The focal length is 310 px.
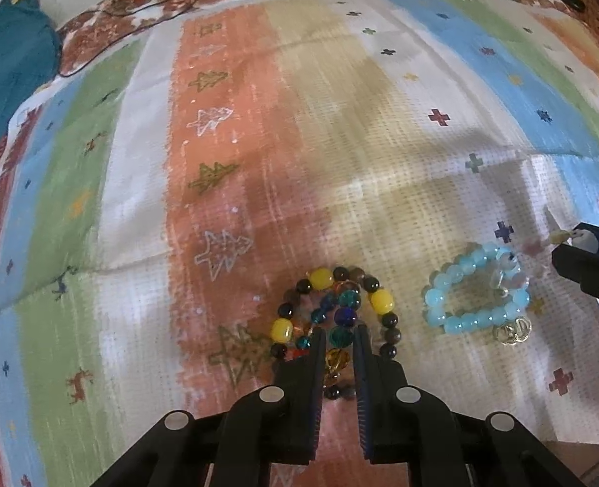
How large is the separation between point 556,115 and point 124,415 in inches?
18.71

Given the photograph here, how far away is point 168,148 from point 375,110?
0.18m

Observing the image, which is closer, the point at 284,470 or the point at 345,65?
the point at 284,470

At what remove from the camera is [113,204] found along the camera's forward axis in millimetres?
224

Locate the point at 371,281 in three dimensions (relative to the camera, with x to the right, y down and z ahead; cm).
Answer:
(4.2, 2.2, 17.5)

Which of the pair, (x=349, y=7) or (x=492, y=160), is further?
(x=349, y=7)

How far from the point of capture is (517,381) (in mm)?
139

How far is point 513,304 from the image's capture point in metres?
0.16

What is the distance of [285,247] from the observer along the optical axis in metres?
0.19

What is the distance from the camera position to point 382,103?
23.6 cm

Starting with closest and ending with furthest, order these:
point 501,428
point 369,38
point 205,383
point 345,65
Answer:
point 501,428, point 205,383, point 345,65, point 369,38

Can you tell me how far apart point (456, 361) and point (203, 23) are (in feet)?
1.64

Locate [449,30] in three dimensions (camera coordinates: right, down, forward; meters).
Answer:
(0.187, -0.292, 0.301)

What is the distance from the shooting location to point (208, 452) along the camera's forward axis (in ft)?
0.20

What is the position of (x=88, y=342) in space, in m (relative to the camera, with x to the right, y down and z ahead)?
(-0.156, 0.067, 0.176)

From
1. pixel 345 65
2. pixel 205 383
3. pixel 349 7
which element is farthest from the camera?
pixel 349 7

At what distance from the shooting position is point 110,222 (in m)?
0.22

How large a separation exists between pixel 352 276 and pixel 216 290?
0.09 metres

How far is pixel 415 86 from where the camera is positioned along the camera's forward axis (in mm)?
244

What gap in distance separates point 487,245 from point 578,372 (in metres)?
0.12

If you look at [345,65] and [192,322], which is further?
[345,65]

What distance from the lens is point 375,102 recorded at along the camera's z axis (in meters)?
0.24

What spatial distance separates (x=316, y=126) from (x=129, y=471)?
240 millimetres
